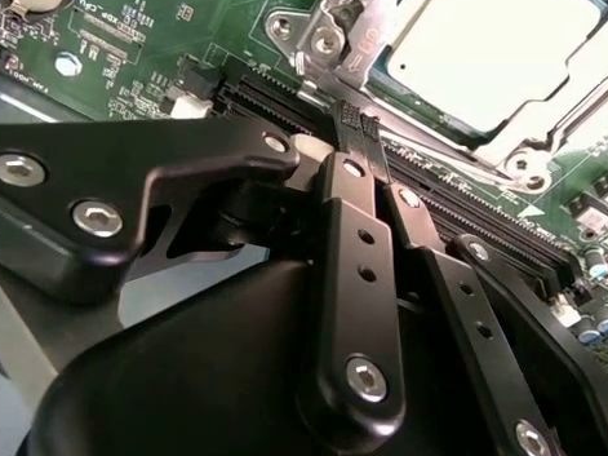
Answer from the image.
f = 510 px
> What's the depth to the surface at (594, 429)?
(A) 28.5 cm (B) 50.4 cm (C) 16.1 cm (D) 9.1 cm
(D)
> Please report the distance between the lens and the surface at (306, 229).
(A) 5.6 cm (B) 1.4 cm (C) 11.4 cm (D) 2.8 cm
(C)
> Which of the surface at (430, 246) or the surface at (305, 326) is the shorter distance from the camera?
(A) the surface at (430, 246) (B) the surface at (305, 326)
(B)
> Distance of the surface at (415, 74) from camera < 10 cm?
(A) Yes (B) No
(B)
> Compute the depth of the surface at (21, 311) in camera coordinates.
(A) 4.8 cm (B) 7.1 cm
(B)
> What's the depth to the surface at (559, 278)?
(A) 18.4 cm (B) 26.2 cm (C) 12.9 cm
(A)
